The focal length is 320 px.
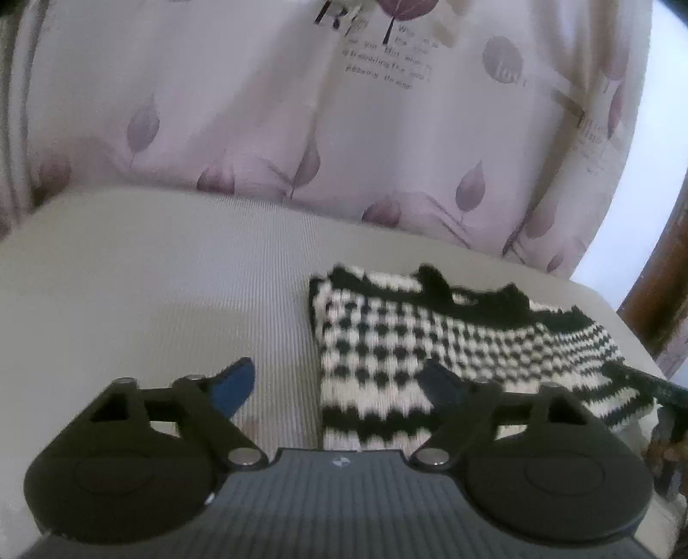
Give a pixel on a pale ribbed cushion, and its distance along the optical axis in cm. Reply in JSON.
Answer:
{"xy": [172, 279], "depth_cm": 26.5}

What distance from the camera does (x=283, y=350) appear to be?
0.240m

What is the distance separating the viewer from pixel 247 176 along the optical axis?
1.365ft

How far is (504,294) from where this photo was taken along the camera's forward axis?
0.410 metres

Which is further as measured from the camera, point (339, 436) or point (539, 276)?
point (539, 276)

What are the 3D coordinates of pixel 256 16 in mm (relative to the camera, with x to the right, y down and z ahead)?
(-102, -332, 284)

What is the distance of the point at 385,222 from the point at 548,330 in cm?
28.8

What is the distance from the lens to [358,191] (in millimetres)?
441

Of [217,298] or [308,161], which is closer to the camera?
[217,298]

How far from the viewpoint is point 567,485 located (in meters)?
0.040

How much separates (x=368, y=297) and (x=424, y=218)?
0.869 feet

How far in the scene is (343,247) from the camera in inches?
15.51

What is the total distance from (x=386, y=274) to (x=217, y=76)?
1.095 ft

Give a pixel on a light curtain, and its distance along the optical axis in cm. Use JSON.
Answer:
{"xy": [258, 107], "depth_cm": 35.9}

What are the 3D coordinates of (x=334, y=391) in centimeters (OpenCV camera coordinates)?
(-0.3, 7.1, 20.2)

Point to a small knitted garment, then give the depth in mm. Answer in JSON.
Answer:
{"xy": [451, 344], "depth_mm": 275}

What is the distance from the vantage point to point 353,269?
0.343m

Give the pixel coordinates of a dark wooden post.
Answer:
[662,292]

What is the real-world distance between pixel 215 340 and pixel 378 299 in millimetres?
146

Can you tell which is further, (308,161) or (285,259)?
(308,161)

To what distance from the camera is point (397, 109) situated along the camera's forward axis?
36.0cm
